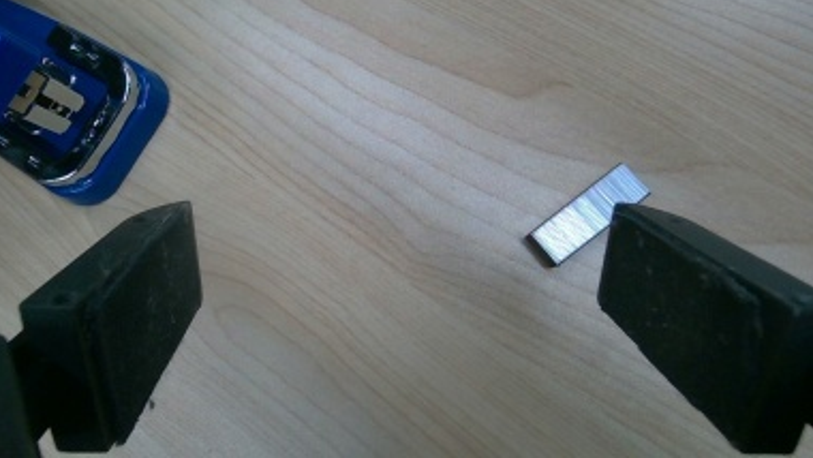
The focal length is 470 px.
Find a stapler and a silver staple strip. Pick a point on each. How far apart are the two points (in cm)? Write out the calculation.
Stapler: pixel (43, 93), depth: about 14.1 cm
Silver staple strip: pixel (578, 221), depth: about 13.9 cm
Gap across the image: about 16.7 cm
Depth gap = 14.1 - 13.9 = 0.2 cm
Straight-line distance = sqrt(gap across the image^2 + depth gap^2) = sqrt(16.7^2 + 0.2^2) = 16.7 cm
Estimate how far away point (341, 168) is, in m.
0.162
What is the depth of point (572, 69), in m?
0.157
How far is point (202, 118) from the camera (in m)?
0.175
